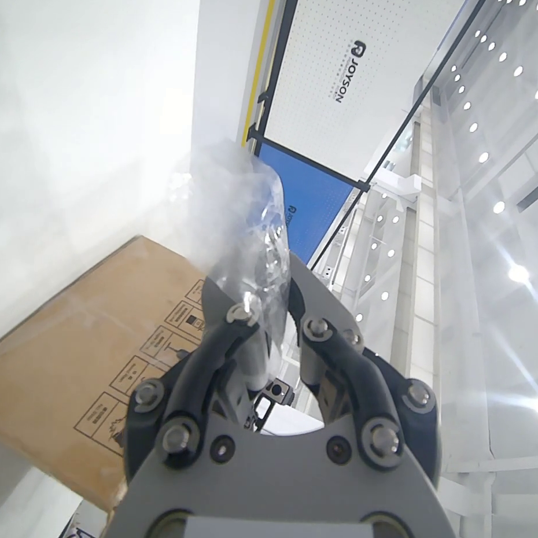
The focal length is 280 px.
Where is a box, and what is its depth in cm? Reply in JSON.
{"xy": [78, 354], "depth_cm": 24.3}
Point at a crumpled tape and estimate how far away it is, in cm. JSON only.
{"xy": [251, 250], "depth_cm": 10.9}
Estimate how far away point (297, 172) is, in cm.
262.9
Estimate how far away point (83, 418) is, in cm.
21.4
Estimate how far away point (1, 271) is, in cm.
20.4
